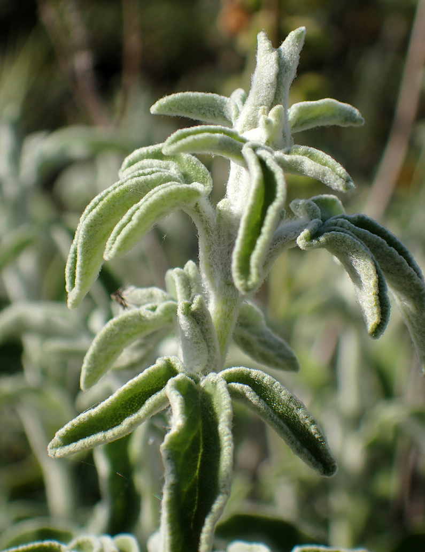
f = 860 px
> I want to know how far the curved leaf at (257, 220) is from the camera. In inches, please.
4.4 inches
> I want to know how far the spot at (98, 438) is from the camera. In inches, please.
4.5 inches
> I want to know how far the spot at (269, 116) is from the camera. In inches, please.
4.8 inches
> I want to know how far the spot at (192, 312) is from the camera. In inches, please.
4.8 inches
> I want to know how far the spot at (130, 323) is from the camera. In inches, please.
5.0 inches
